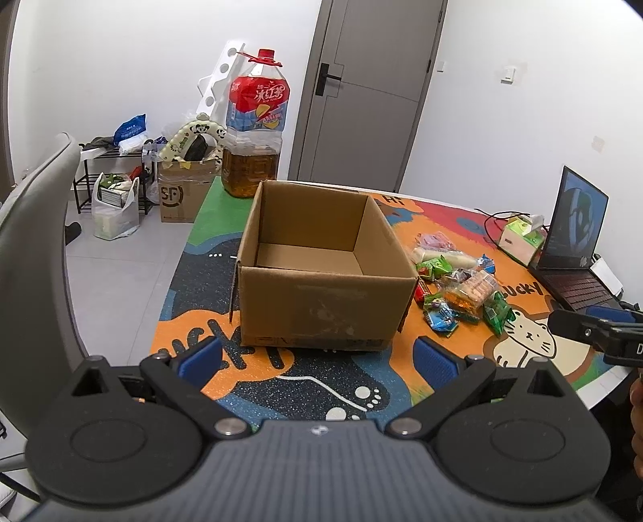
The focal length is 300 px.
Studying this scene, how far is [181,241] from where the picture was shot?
5.411 ft

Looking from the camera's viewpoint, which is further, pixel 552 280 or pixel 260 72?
pixel 552 280

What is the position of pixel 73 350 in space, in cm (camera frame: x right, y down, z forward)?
(-48.2, 16.2, 42.5)

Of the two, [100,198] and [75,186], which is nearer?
[100,198]

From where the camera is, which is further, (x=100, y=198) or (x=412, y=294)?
(x=100, y=198)

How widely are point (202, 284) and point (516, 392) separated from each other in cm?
34.4

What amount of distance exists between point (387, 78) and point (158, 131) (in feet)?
5.33

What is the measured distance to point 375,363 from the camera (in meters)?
0.30

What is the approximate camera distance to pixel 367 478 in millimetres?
44

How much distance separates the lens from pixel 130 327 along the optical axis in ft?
3.59

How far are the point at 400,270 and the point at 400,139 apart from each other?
207.2 centimetres

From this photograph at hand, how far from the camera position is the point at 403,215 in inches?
25.78

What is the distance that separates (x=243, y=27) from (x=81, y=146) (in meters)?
1.37

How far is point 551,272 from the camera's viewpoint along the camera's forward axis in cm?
54.3

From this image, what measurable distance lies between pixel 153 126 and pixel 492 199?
84.32 inches

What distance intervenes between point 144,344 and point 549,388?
1287 mm

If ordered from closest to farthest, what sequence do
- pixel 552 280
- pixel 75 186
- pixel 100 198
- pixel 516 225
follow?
pixel 552 280 < pixel 516 225 < pixel 100 198 < pixel 75 186

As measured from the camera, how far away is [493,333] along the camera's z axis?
36.9cm

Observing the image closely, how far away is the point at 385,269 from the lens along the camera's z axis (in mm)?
325

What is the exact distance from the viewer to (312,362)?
0.29 m

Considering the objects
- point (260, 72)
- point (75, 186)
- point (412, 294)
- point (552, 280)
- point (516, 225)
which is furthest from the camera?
point (75, 186)

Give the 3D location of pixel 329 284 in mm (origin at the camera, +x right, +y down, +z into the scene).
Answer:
(8, 13, 239)

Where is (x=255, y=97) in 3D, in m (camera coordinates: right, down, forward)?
(-0.111, -0.302, 0.461)
